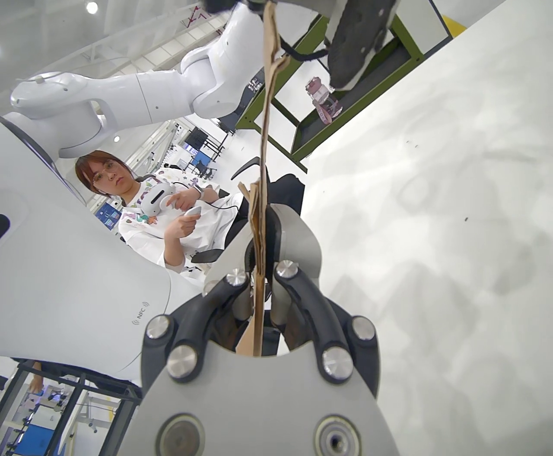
Between the spot at pixel <150, 49> and the pink bottle at <321, 96>, the nearer to the camera turns out to be the pink bottle at <321, 96>.
Of the spot at pixel <354, 103> and the spot at pixel <78, 45>, the camera is closer to the spot at pixel <354, 103>.
The distance from the camera to the spot at pixel <80, 283> is 0.282 m.
Taking depth into account, the pink bottle at <321, 96> and the spot at pixel <206, 315> are 1.060 m apart.
Ranking the spot at pixel <335, 211> and the spot at pixel <206, 315> by depth, the farther comes out as the spot at pixel <335, 211>.
From the spot at pixel <335, 211> to the spot at pixel <150, 49> it is 7.017 m.
Along the camera's viewing axis, the spot at pixel <290, 321> is 0.078 m out.
